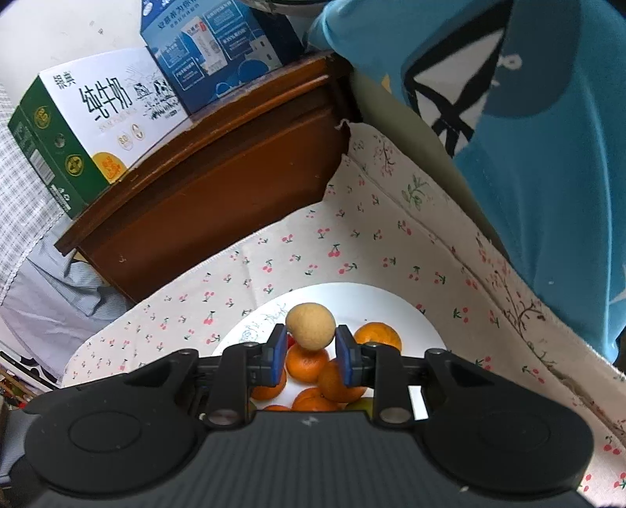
[request] Is the spot at (535, 282) or the spot at (95, 223) the nearer one? Tell me briefly.
[reply] The spot at (535, 282) is closest.
[request] What's the front-to-back distance from the spot at (182, 422) to the spot at (247, 50), relative to the camera, in centimeters? Tell me briefly.
[reply] The spot at (247, 50) is farther by 33.1 cm.
[request] camera to the spot at (195, 153) distance pls
I need it in centimeters. Tell me briefly.
[reply] The camera is 30.1 cm from the spot at (195, 153).
[request] Estimate how far from the lens the spot at (380, 64) is. I need it in centimeters. Tell me briefly.
[reply] 16.1 cm.
[request] How far away from the viewer does the spot at (447, 392) sit, in centimeters? Tell me briefly.
[reply] It's 6.2 cm away.
